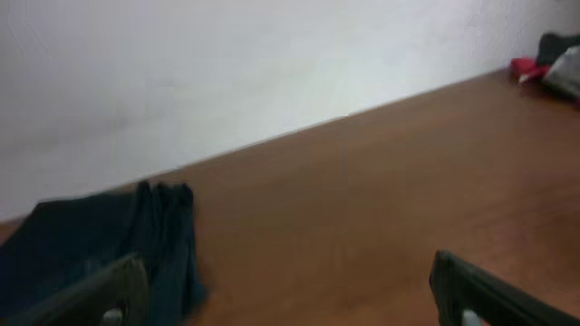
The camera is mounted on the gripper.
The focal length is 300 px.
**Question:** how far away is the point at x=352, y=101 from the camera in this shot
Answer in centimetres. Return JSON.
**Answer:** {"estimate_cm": 65.1}

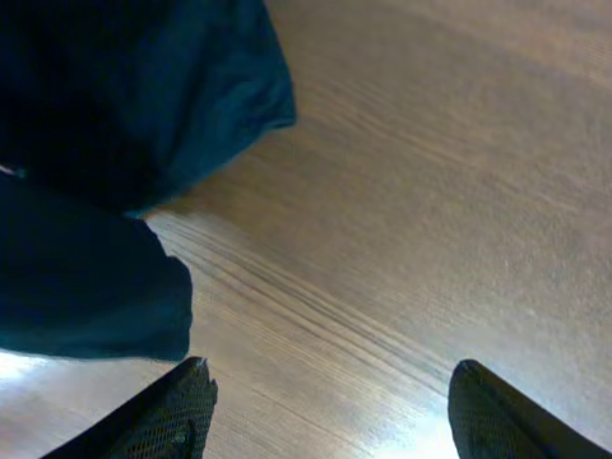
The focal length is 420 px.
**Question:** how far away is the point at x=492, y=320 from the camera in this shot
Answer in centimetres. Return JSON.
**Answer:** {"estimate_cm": 31.8}

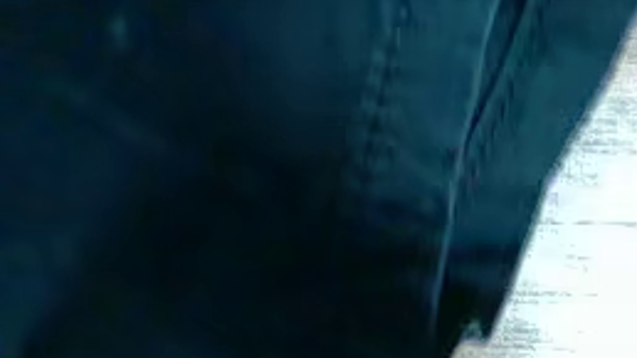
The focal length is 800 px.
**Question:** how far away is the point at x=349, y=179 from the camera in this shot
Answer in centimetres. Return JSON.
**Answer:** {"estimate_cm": 10.0}

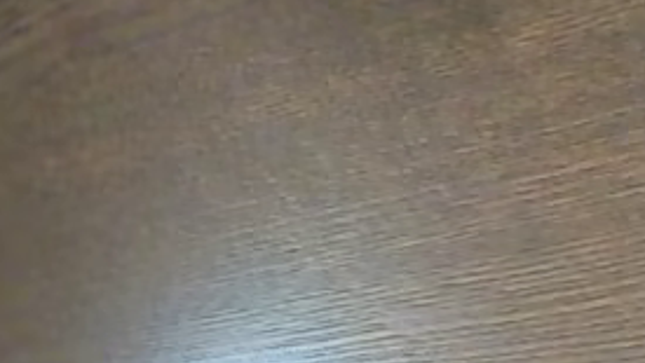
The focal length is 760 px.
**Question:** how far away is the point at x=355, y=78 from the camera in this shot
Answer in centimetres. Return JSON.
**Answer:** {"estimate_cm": 19.7}

